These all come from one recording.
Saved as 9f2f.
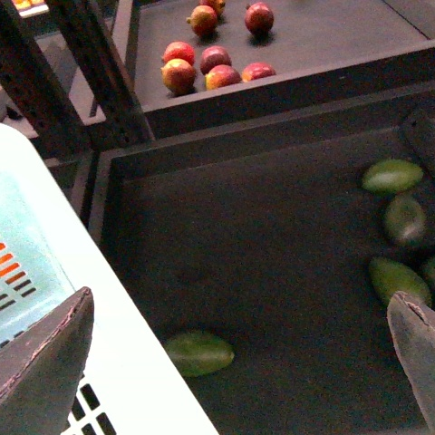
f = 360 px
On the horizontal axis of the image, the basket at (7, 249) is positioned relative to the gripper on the left.
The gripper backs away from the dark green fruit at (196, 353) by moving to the right.
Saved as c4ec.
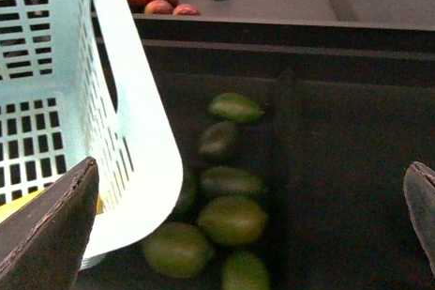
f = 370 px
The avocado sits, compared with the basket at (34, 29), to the right in the photo.
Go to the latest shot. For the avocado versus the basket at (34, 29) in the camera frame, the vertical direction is down.
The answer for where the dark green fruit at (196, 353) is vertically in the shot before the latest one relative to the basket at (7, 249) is down.
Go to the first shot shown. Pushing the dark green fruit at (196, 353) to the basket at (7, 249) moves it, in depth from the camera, closer
